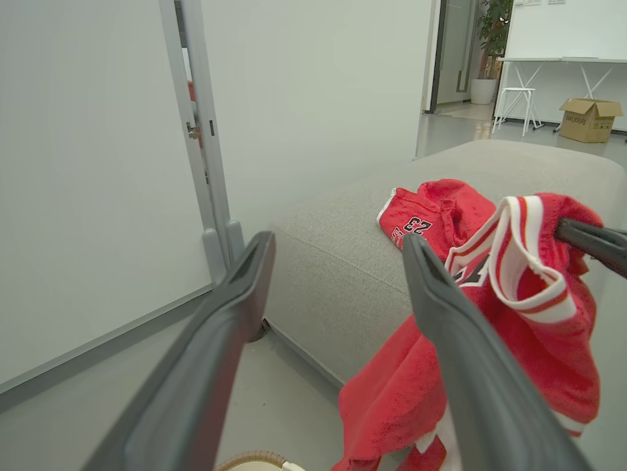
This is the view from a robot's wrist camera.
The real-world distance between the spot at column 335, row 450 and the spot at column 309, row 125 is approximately 0.81 meters.
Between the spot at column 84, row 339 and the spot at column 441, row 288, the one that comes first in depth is the spot at column 441, row 288.
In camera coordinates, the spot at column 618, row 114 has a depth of 2.50 meters.
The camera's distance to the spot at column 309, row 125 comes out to 0.95 meters.
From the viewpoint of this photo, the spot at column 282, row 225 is 0.63 meters away.
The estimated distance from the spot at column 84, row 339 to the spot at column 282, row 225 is 0.51 meters.
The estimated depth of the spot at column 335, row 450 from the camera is 0.56 meters.
